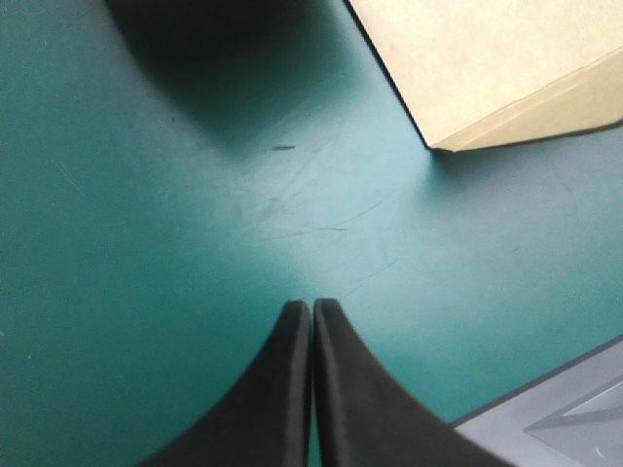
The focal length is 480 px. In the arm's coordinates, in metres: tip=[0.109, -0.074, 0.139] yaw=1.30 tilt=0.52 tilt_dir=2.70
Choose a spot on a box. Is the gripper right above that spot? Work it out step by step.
Box: at (487, 69)
Going straight down, the gripper lands at: (294, 315)
Error right in the image ~ 0.089 m
Error up in the image ~ 0.107 m
Image right, in the arm's axes = (cos(yaw), sin(yaw)) = (cos(1.30), sin(1.30)) = (0.267, 0.964)
Image up, in the arm's axes = (-sin(yaw), cos(yaw)) = (-0.964, 0.267)
Move = error right * image right + error up * image up = 0.089 * (0.267, 0.964) + 0.107 * (-0.964, 0.267) = (-0.079, 0.114) m
New position = tip + move = (0.109, -0.074) + (-0.079, 0.114) = (0.030, 0.040) m
Distance to move = sqrt((-0.079)**2 + 0.114**2) = 0.139 m
Lined up (within 0.02 m)? 0.139 >= 0.02, so no
